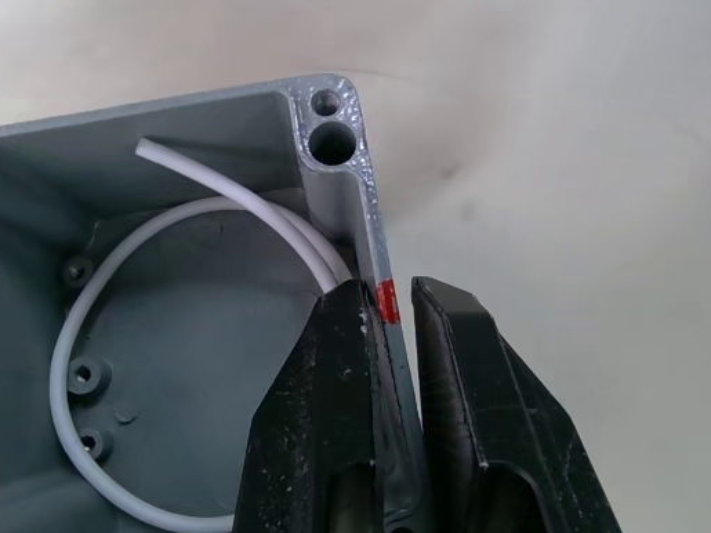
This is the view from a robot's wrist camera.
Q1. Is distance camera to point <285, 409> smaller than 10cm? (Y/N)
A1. Y

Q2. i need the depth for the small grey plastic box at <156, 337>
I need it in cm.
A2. About 11.3cm.

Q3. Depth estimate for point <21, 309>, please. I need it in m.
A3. Maybe 0.099m.

